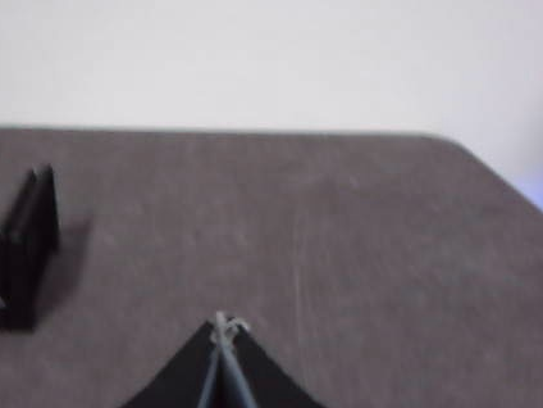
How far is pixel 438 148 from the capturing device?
31.42 inches

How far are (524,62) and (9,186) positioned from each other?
0.653 metres

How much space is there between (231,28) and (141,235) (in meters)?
0.319

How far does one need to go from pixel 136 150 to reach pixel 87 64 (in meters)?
0.125

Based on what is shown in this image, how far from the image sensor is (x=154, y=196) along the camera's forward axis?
1.938ft

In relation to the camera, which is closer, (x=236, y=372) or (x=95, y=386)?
(x=236, y=372)

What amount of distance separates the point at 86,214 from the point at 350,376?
11.78 inches

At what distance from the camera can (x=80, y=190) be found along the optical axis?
58.8 cm

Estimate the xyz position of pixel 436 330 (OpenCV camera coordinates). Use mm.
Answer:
(122, 94, 437)

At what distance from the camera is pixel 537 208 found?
64.7 centimetres

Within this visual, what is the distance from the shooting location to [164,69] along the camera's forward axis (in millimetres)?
726

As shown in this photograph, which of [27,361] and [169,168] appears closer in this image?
[27,361]

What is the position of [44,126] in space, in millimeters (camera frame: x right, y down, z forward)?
(-297, -102, 740)

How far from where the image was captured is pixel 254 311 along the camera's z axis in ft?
1.427

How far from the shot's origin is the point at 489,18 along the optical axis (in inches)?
29.71

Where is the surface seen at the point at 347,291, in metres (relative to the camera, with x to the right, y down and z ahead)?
(0.061, 0.071, 0.470)

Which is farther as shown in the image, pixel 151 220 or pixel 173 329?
pixel 151 220

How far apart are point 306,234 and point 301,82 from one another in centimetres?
28.1

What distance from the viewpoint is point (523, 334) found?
1.455ft

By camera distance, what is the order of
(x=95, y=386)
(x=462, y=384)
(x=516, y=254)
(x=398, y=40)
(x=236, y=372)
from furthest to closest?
(x=398, y=40), (x=516, y=254), (x=462, y=384), (x=95, y=386), (x=236, y=372)

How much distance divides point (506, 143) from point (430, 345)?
0.507 m

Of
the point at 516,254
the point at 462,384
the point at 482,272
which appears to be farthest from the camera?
the point at 516,254

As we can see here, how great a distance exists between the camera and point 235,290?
457 mm
